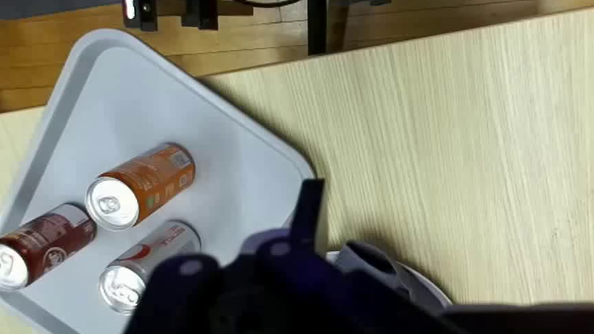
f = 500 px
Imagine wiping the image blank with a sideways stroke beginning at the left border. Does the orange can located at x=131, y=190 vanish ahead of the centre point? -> yes
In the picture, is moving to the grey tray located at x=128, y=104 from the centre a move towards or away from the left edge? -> towards
